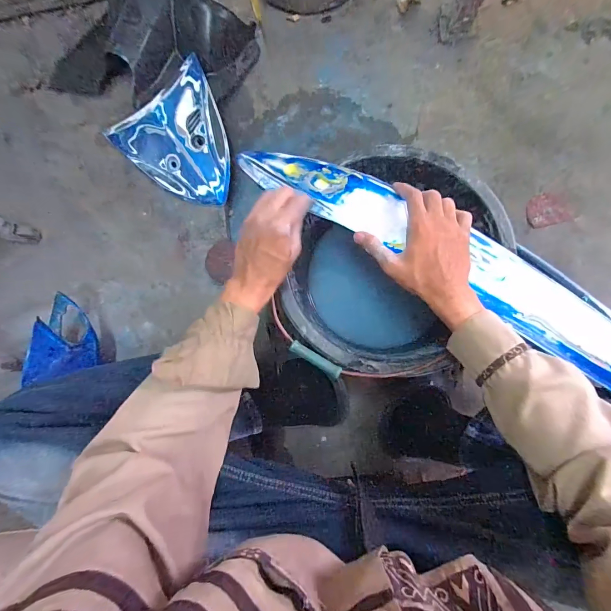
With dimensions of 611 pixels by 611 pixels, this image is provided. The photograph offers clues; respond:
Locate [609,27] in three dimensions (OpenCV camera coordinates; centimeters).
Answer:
(69.0, -62.9, 76.2)

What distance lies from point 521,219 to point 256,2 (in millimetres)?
793

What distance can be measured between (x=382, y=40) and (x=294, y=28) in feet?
0.69

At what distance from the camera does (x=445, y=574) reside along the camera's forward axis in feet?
0.94

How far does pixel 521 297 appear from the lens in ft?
1.41

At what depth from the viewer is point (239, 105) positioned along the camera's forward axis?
2.564 ft

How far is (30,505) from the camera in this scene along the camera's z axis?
1.259 ft

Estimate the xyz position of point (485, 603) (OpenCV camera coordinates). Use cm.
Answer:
(13.5, 22.4, 25.3)

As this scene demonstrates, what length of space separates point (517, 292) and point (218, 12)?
844 mm

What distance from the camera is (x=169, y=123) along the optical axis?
2.378 feet

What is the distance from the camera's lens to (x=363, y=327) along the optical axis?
61.3 centimetres

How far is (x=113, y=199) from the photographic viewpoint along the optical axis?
77.0 centimetres

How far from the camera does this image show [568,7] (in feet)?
2.56

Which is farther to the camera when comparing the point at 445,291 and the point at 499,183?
the point at 499,183

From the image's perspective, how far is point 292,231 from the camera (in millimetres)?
419

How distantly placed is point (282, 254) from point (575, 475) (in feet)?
1.17

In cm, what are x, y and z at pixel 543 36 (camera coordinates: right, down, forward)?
(54.4, -61.7, 77.0)

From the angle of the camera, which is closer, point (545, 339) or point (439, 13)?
point (545, 339)

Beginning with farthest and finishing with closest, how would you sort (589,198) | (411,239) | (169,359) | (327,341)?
(589,198), (327,341), (411,239), (169,359)

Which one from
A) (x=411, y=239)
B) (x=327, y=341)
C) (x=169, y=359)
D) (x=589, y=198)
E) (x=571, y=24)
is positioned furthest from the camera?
(x=571, y=24)

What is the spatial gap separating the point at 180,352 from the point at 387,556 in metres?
0.28

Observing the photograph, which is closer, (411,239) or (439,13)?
(411,239)

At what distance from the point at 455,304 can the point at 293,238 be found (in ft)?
0.68
